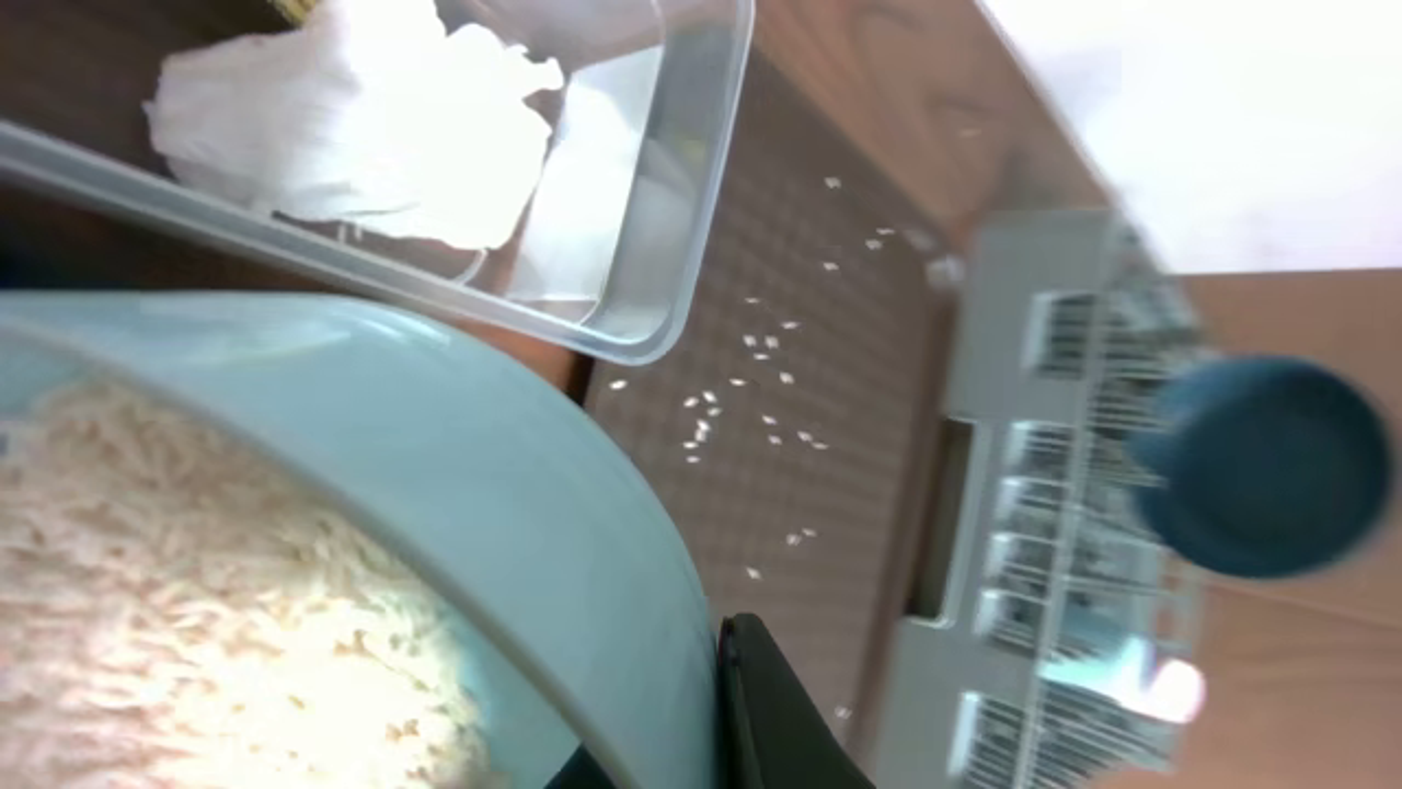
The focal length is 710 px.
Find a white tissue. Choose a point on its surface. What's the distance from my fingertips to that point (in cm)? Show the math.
Where the fingertips would meet: at (699, 647), depth ≈ 9.5 cm
White tissue: at (353, 119), depth ≈ 19.7 cm
Ahead = object depth - fingertip depth = 19.7 - 9.5 = 10.2 cm
Right of the fingertips ≈ -9.7 cm
Down from the fingertips ≈ -11.1 cm
Distance = sqrt(ahead^2 + right^2 + down^2) = sqrt(10.2^2 + (-9.7)^2 + (-11.1)^2) = 17.9 cm
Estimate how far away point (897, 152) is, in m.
0.466
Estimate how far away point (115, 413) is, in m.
0.099
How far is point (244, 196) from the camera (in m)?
0.188
